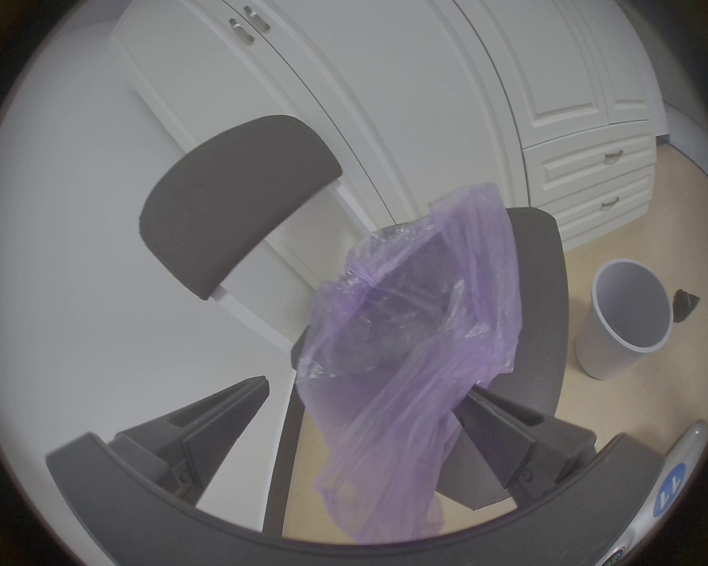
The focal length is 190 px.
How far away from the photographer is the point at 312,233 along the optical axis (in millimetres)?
587

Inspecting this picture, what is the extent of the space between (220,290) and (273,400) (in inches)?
22.89

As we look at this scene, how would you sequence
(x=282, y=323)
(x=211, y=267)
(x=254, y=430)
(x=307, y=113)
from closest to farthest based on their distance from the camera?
(x=211, y=267)
(x=307, y=113)
(x=254, y=430)
(x=282, y=323)

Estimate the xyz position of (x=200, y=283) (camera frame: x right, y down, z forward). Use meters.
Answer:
(-0.231, 0.000, 0.243)

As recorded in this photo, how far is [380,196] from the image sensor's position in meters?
0.490

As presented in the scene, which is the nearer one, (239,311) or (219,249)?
(219,249)

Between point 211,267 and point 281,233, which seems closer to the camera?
point 211,267

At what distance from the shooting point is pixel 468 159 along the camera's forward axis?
15.17 inches

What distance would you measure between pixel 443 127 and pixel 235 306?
1.870ft

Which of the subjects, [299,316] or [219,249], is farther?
[299,316]

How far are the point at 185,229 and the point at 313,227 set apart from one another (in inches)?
15.10

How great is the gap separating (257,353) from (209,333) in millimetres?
197

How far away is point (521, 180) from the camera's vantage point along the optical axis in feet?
1.258

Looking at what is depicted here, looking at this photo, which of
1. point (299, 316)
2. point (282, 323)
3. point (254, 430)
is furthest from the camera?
point (299, 316)

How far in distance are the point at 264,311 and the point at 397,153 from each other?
74.1 centimetres

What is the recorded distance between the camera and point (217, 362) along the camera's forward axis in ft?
1.750

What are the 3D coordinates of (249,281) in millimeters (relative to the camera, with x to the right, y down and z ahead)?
(-440, -9, 752)

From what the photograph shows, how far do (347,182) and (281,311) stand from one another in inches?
24.77

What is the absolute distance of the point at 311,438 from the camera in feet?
2.042

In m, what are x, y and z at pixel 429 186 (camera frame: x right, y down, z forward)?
(0.196, -0.251, 0.451)

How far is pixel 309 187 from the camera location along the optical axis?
343 millimetres

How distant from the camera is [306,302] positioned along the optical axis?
1002mm

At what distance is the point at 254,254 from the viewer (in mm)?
792
